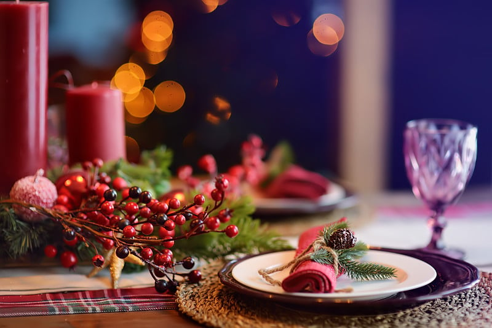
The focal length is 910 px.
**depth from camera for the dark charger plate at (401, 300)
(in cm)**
~85.1 cm

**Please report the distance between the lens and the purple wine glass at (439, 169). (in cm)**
~113.8 cm

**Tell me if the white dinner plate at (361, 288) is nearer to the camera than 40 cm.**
no

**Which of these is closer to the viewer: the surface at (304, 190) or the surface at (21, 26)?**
the surface at (21, 26)

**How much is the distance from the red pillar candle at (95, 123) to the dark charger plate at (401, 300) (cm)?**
~48.9 cm

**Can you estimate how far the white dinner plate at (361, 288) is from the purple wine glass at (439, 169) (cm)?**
~30.5 cm

